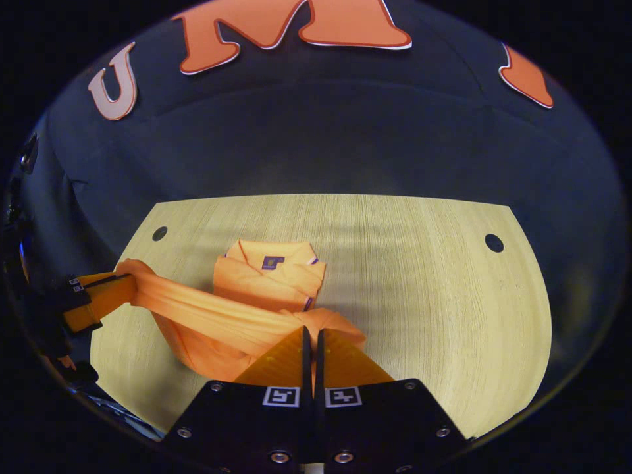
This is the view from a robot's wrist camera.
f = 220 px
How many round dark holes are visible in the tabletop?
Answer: Two holes.
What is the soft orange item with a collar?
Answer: It is a shirt.
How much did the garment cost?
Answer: The photo doesn't show a price, so I can't tell how much the garment cost.
Seen from the camera, which is farther off, the pale wooden table located at <427, 296> or the surface at <395, 209>?
Answer: The surface at <395, 209>, it's more distant.
